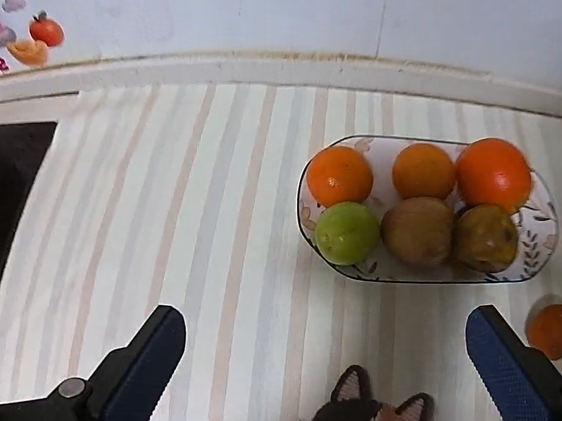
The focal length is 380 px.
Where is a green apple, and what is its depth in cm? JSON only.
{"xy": [346, 232], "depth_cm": 30.5}
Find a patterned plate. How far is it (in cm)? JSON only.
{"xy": [535, 221], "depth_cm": 36.5}
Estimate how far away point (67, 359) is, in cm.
29.8
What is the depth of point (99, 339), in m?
0.31
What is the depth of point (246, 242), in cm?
36.5
